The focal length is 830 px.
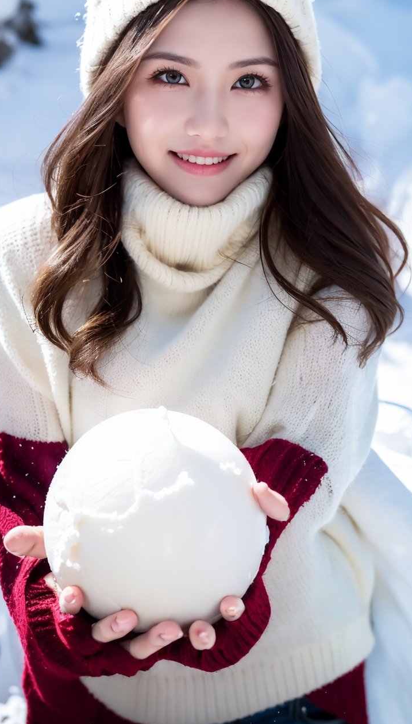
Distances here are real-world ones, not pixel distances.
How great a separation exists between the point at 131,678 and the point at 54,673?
0.25m

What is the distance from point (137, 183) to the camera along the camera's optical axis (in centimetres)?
171

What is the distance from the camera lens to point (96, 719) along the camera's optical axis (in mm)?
1841

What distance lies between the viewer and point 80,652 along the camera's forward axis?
4.37 ft

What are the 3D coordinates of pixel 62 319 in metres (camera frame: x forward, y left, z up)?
(1.76, 0.30, 0.09)

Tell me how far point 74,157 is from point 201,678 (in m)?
1.13

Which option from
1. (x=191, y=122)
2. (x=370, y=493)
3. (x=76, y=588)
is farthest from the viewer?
(x=370, y=493)

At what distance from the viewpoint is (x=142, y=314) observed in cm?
179

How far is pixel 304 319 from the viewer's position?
1.75 meters

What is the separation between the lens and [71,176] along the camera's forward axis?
1.75 meters

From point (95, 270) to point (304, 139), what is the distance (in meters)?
0.52

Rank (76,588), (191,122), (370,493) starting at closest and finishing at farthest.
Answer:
(76,588)
(191,122)
(370,493)

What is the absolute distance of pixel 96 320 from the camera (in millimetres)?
1704

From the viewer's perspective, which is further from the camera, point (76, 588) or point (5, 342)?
point (5, 342)

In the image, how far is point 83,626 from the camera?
1.33 meters

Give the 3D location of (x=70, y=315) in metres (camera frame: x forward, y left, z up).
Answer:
(1.77, 0.29, 0.10)

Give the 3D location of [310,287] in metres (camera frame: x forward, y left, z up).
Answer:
(1.78, -0.22, 0.16)

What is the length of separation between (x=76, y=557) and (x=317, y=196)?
917mm

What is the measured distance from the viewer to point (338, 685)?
182cm

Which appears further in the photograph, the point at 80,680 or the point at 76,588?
the point at 80,680

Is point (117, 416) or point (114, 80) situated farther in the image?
point (114, 80)

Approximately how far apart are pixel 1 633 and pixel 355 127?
4319mm

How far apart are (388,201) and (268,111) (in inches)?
115
